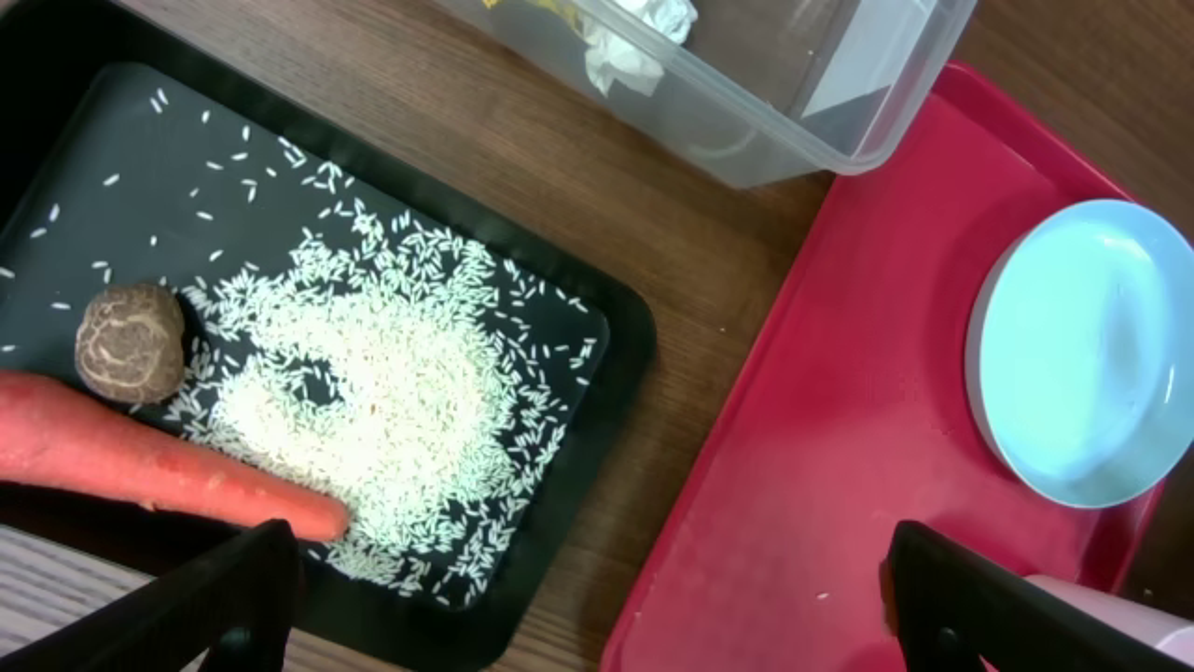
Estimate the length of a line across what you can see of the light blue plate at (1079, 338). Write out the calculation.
Physical size ≈ 18.5 cm
Edges: (1080, 204), (1080, 506)
Apparent size = 506 − 204 = 302 px
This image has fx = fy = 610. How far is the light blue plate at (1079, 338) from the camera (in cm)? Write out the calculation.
Depth = focal length × physical size / apparent size = 610 × 18.5 / 302 = 37.4 cm
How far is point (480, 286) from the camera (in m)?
0.289
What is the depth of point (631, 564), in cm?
31.7
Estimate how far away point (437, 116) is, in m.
0.284
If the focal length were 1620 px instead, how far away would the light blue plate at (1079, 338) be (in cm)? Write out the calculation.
Depth = focal length × physical size / apparent size = 1620 × 18.5 / 302 = 99.2 cm
